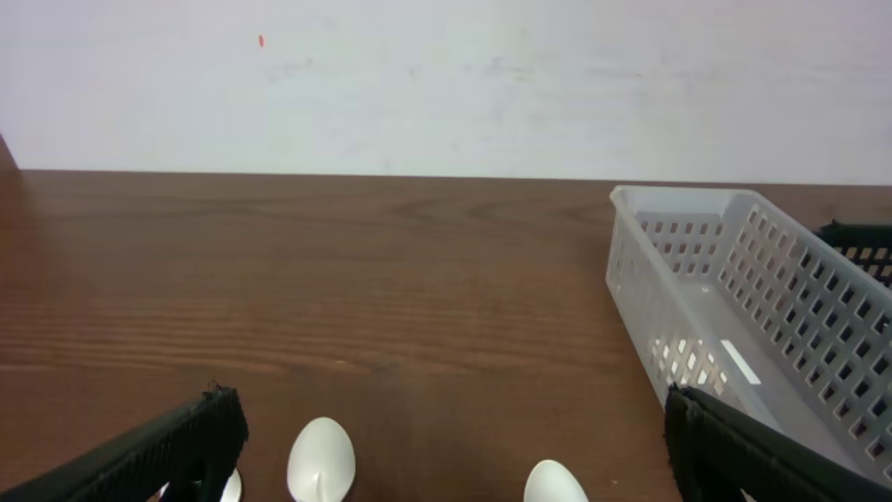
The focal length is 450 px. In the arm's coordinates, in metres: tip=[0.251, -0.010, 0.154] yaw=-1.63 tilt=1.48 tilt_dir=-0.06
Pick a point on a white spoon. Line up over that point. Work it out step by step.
White spoon: at (324, 459)
Going straight down, the gripper lands: below the image
Offset right in the image ≈ -0.065 m
Offset up in the image ≈ 0.093 m
Image right, in the arm's axes = (cos(yaw), sin(yaw)) = (cos(-1.63), sin(-1.63)) = (-0.059, -0.998)
Image up, in the arm's axes = (-sin(yaw), cos(yaw)) = (0.998, -0.059)
Move = offset right × image right + offset up × image up = -0.065 × (-0.059, -0.998) + 0.093 × (0.998, -0.059) = (0.097, 0.059) m
Target = tip + move = (0.251, -0.010) + (0.097, 0.059) = (0.348, 0.049) m
Distance to move = √(0.097² + 0.059²) = 0.114 m
Already lined up (within 0.02 m)? 0.114 ≥ 0.02, so no
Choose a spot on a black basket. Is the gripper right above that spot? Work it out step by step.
Black basket: at (862, 241)
Going straight down, the gripper lands: below the image
Offset right in the image ≈ 0.322 m
Offset up in the image ≈ 0.235 m
Image right, in the arm's axes = (cos(yaw), sin(yaw)) = (cos(-1.63), sin(-1.63)) = (-0.059, -0.998)
Image up, in the arm's axes = (-sin(yaw), cos(yaw)) = (0.998, -0.059)
Move = offset right × image right + offset up × image up = 0.322 × (-0.059, -0.998) + 0.235 × (0.998, -0.059) = (0.216, -0.335) m
Target = tip + move = (0.251, -0.010) + (0.216, -0.335) = (0.467, -0.345) m
Distance to move = √(0.216² + (-0.335)²) = 0.399 m
Lined up (within 0.02 m)? 0.399 ≥ 0.02, so no
